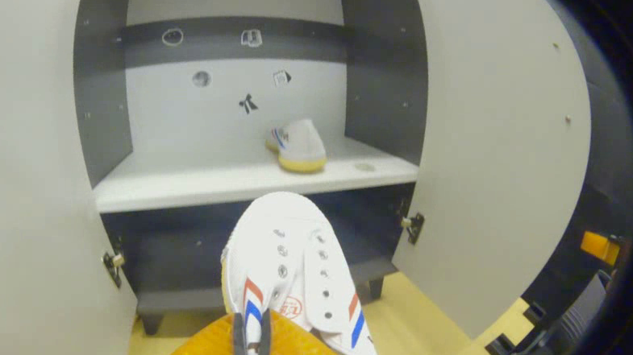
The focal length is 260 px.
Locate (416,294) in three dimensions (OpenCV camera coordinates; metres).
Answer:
(0.233, 0.274, 0.477)

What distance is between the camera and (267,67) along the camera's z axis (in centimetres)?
46.1

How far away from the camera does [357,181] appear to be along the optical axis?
34.5cm

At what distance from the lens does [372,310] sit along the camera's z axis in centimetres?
43.1

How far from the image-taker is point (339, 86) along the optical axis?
1.789 ft

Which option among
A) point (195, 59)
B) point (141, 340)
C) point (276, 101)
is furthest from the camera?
point (276, 101)

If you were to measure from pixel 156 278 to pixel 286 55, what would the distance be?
0.52 m

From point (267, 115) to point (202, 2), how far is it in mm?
303

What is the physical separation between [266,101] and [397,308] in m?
0.54

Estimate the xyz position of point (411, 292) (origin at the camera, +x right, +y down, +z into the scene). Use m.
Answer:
(0.222, 0.271, 0.482)

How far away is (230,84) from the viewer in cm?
44.0

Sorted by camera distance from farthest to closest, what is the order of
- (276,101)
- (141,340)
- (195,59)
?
(276,101), (195,59), (141,340)

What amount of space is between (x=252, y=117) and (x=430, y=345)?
0.60 metres

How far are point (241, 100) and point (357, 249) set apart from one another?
379 mm

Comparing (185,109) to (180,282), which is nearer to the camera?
(180,282)

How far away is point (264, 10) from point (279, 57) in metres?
0.12

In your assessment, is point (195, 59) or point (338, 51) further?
point (338, 51)

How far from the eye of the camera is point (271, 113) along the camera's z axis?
0.50 m

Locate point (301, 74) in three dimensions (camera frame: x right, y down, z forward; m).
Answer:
(-0.021, -0.242, 0.497)

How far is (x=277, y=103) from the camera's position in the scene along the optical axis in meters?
0.50

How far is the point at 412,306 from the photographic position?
442 mm

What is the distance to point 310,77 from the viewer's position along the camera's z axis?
1.669 ft

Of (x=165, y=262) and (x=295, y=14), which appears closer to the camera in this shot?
(x=165, y=262)
